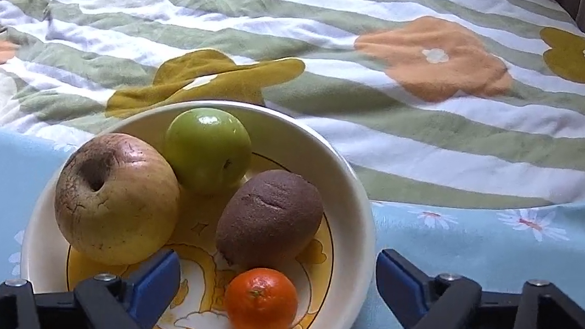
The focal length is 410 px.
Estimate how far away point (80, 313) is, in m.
0.08
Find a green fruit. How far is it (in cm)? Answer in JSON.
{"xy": [208, 150], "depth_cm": 23.4}
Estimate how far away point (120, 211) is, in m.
0.19
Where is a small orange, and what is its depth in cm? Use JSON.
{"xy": [260, 302], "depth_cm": 18.7}
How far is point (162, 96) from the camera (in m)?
0.62
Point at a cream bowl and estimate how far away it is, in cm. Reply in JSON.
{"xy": [358, 201], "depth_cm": 22.3}
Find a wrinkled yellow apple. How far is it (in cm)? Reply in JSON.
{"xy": [117, 198], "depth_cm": 18.9}
